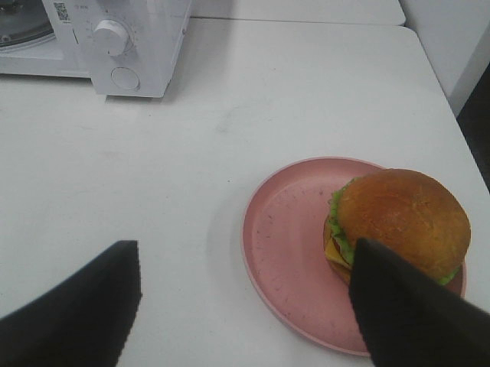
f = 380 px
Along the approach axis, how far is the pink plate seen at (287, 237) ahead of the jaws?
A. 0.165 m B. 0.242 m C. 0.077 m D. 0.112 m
B
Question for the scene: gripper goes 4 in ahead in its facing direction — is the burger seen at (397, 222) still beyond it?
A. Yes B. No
A
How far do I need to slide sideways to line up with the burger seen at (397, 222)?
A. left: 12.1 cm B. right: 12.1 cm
B
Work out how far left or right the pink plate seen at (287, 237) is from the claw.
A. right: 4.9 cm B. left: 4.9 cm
A
